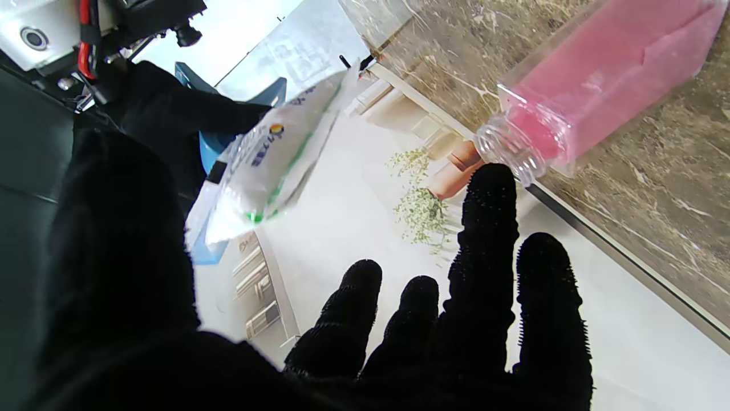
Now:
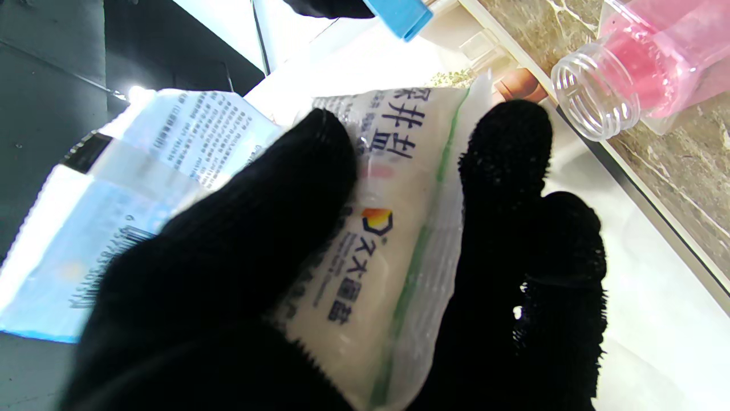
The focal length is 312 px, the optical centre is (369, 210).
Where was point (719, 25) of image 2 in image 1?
[577, 94]
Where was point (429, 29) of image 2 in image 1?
[381, 117]
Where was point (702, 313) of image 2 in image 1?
[684, 337]
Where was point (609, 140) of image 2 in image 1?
[553, 190]
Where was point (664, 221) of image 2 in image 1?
[621, 254]
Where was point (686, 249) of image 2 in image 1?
[649, 278]
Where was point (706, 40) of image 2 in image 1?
[572, 105]
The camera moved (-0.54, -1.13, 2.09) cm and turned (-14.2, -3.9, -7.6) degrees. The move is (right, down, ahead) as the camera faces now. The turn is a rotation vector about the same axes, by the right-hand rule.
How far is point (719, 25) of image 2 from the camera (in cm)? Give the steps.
In image 1: (577, 94)
Lens distortion: too large to triangulate
Estimated depth: about 11.4 cm
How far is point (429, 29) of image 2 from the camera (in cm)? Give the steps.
In image 1: (381, 117)
Lens distortion: small
With the camera's turn undone = (381, 117) rotated by (14.2, 3.9, 7.6) degrees = (424, 28)
Parallax in x = 424 - 429 = -5 px, too small to triangulate
Estimated depth: about 83.8 cm
